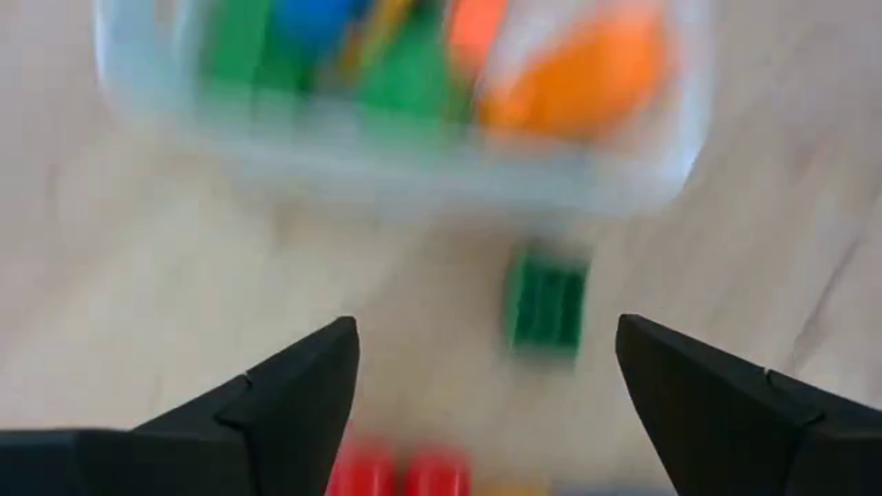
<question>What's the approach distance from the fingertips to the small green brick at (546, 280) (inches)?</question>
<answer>3.4</answer>
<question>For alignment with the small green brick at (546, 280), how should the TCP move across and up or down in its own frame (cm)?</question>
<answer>right 3.5, down 2.4</answer>
